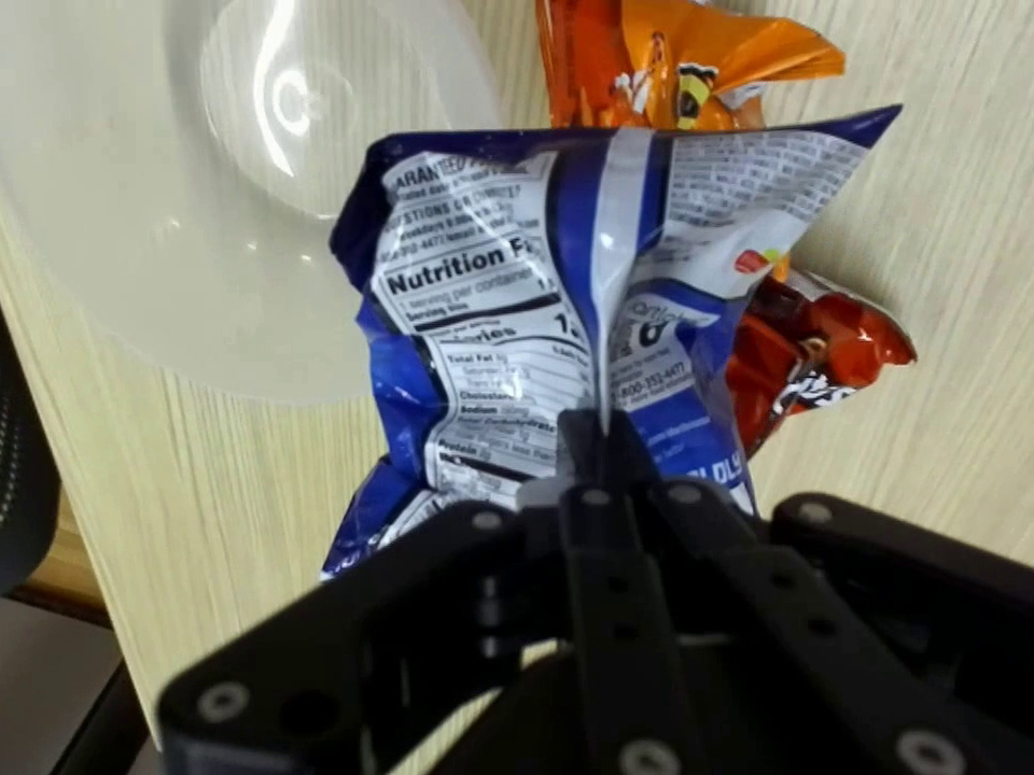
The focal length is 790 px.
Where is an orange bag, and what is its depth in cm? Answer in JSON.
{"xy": [644, 57], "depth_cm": 26.9}
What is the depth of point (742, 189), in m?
0.149
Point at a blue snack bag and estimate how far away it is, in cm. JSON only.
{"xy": [558, 254], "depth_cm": 15.3}
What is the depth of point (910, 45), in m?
0.288
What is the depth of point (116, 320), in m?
0.348
